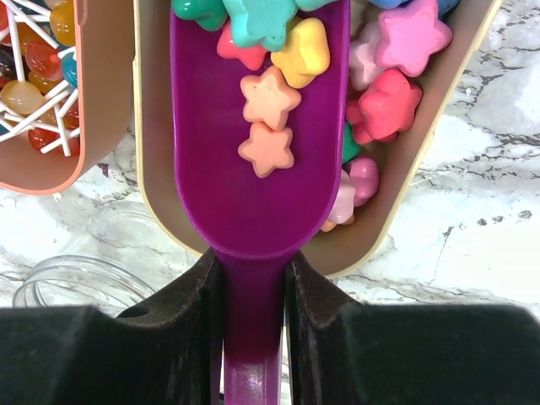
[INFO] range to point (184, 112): 119 millimetres.
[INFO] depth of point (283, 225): 124 millimetres.
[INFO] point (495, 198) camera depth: 160 millimetres.
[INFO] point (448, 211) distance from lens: 168 millimetres.
